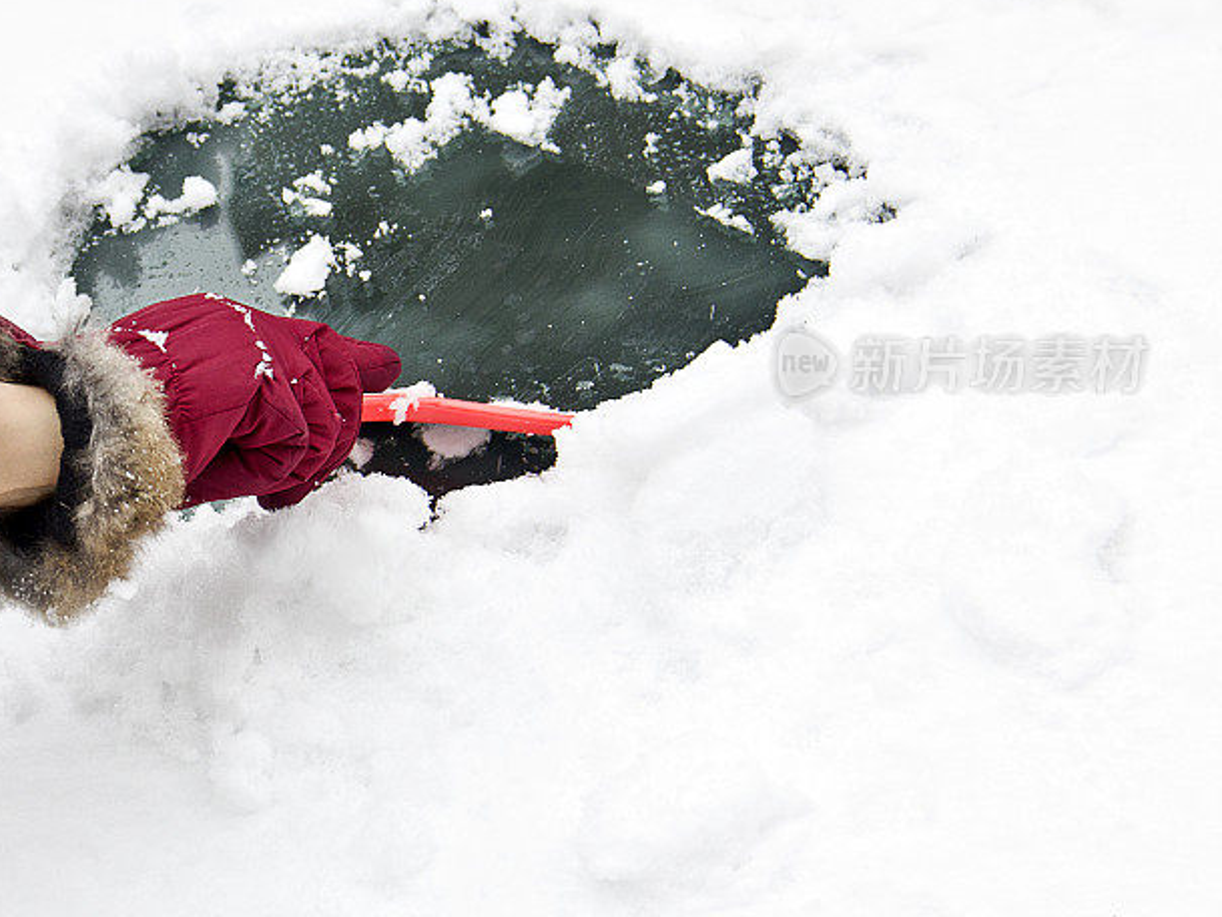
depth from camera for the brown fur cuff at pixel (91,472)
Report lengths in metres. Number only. 0.767
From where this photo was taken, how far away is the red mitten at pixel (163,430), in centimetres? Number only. 78.3
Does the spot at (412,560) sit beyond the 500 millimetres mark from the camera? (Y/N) Y
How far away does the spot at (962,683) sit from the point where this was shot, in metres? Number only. 0.863
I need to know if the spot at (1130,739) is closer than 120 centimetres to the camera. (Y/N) Y
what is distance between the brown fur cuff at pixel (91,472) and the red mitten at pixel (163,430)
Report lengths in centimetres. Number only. 4.0
